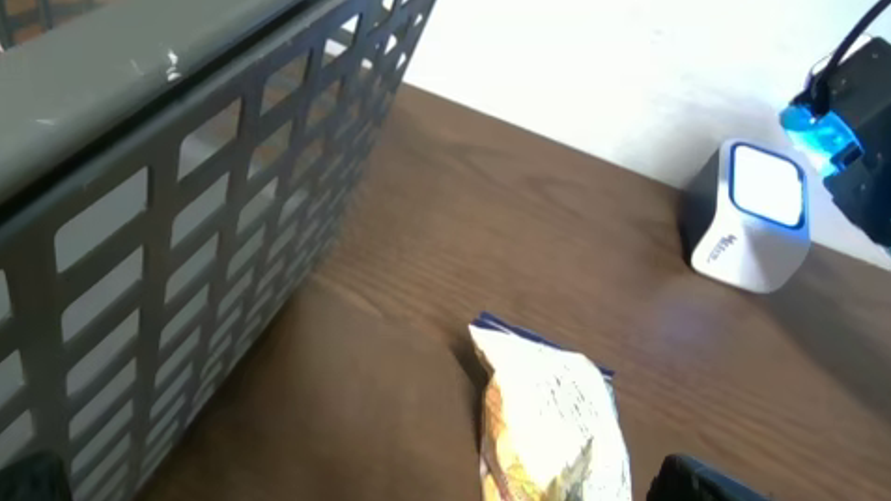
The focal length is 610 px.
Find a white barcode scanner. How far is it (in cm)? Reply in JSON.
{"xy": [744, 210], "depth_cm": 52.5}
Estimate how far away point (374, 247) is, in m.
0.472
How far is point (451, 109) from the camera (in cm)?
65.1
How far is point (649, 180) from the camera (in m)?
0.652
